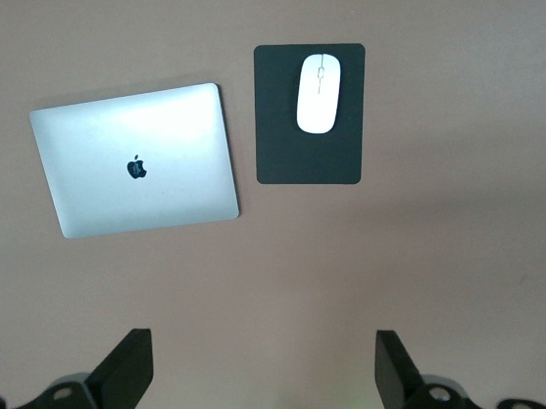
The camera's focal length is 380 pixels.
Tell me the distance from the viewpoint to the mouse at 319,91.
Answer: 55.1 centimetres or so.
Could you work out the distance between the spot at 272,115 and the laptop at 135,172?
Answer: My estimate is 23.5 centimetres.
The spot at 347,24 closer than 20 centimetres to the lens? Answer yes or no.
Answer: no
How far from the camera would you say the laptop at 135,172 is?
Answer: About 61.2 centimetres.
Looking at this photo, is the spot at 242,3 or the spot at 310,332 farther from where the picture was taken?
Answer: That would be the spot at 310,332.
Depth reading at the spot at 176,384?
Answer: The depth is 70.4 centimetres.
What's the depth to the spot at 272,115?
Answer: It's 58.2 centimetres away.
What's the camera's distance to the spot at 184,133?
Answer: Approximately 59.1 centimetres.
